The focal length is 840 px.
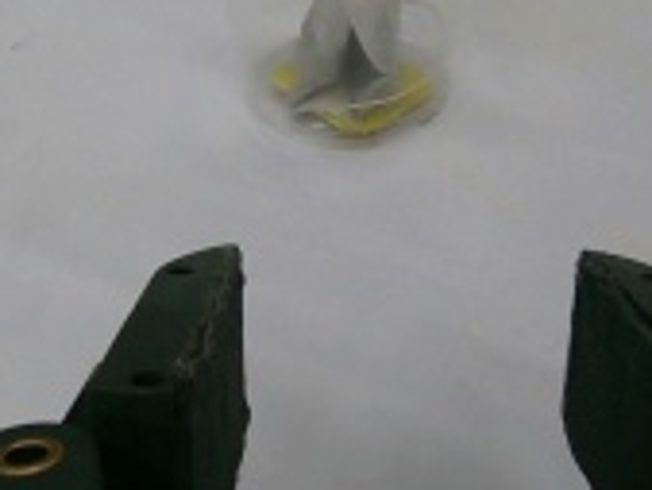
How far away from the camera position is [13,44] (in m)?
0.226

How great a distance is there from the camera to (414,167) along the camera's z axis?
0.185m

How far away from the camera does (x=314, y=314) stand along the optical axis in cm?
15.9

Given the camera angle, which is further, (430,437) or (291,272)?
(291,272)

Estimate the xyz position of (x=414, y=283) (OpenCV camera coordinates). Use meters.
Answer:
(0.017, 0.008, 0.163)

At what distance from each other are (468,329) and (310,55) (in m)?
0.068

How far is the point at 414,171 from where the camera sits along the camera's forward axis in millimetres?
184

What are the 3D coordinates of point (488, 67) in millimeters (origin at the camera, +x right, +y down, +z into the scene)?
(40, -43, 208)

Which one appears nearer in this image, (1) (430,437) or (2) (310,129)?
(1) (430,437)

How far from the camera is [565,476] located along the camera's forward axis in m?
0.134

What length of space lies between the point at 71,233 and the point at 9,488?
0.390ft

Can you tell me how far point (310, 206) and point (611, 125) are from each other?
0.072 m

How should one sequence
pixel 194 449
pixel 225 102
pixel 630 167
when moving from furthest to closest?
pixel 225 102, pixel 630 167, pixel 194 449

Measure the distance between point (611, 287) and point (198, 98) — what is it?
13.6cm

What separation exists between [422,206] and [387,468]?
61 mm

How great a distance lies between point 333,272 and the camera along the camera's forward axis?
0.545 feet

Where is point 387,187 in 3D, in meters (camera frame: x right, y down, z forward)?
(0.013, -0.012, 0.181)

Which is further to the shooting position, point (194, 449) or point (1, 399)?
point (1, 399)

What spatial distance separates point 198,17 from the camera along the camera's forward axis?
0.752ft

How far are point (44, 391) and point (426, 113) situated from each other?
0.104 m

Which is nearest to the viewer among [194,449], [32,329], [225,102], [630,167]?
[194,449]

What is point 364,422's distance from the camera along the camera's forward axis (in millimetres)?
143

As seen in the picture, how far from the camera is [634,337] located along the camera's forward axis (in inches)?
3.25
